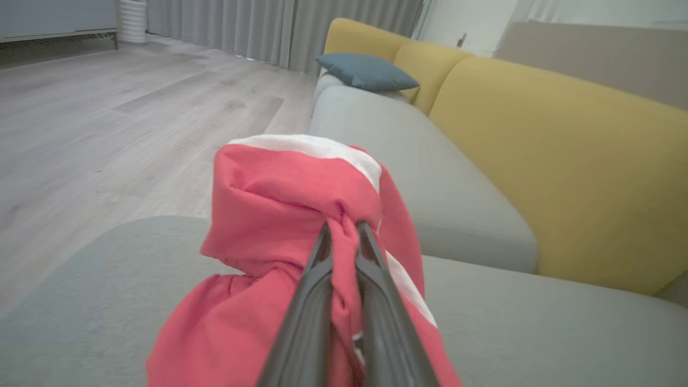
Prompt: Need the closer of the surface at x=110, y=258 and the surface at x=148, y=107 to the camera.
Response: the surface at x=110, y=258

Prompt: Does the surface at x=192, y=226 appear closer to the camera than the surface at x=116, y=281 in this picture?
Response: no

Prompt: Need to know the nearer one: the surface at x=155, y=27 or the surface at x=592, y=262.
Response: the surface at x=592, y=262

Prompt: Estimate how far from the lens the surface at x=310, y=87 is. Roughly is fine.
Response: about 2698 millimetres

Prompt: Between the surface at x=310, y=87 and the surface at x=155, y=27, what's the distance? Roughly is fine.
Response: about 2010 millimetres

